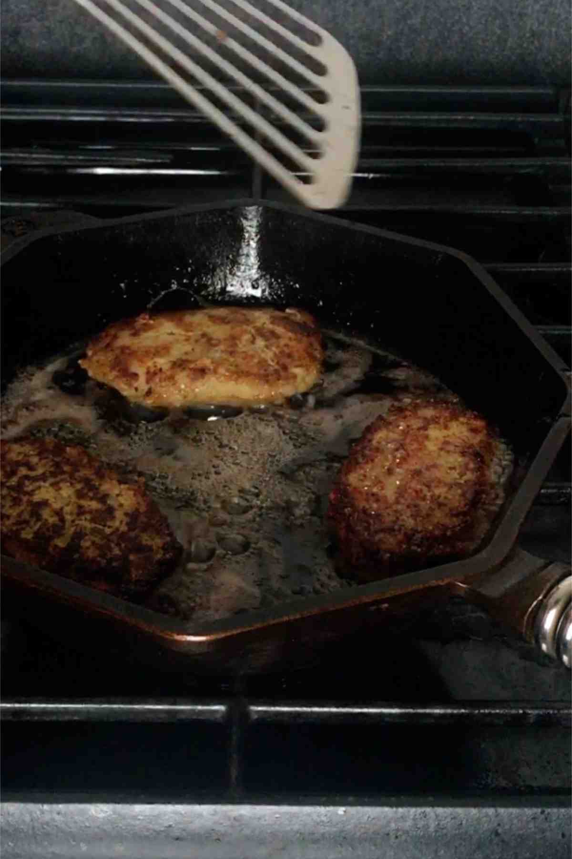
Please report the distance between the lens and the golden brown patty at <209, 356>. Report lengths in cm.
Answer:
70.1
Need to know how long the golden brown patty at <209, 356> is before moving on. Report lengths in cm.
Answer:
10.8
